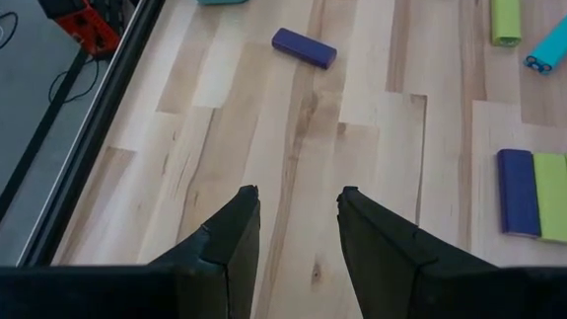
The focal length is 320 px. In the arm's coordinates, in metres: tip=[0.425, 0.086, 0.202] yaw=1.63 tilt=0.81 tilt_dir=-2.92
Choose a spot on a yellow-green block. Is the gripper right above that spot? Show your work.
Yellow-green block: pixel (558, 228)
Where the gripper would land: (322, 260)
Offset right in the image ≈ 0.194 m
Offset up in the image ≈ 0.018 m
Image right, in the arm's axes = (cos(yaw), sin(yaw)) = (cos(1.63), sin(1.63)) = (-0.059, 0.998)
Image up, in the arm's axes = (-sin(yaw), cos(yaw)) = (-0.998, -0.059)
Move = offset right · image right + offset up · image up = 0.194 · (-0.059, 0.998) + 0.018 · (-0.998, -0.059) = (-0.029, 0.193) m
Target = tip + move = (0.425, 0.086) + (-0.029, 0.193) = (0.396, 0.279) m
Length of the move = √((-0.029)² + 0.193²) = 0.195 m
Lined up (within 0.02 m)? 0.195 ≥ 0.02, so no
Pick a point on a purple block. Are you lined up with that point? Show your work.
Purple block: pixel (291, 42)
Where the gripper would land: (322, 260)
Offset right in the image ≈ -0.018 m
Offset up in the image ≈ 0.239 m
Image right, in the arm's axes = (cos(yaw), sin(yaw)) = (cos(1.63), sin(1.63)) = (-0.059, 0.998)
Image up, in the arm's axes = (-sin(yaw), cos(yaw)) = (-0.998, -0.059)
Move = offset right · image right + offset up · image up = -0.018 · (-0.059, 0.998) + 0.239 · (-0.998, -0.059) = (-0.237, -0.032) m
Target = tip + move = (0.425, 0.086) + (-0.237, -0.032) = (0.188, 0.054) m
Length of the move = √((-0.237)² + (-0.032)²) = 0.239 m
Lined up (within 0.02 m)? 0.239 ≥ 0.02, so no
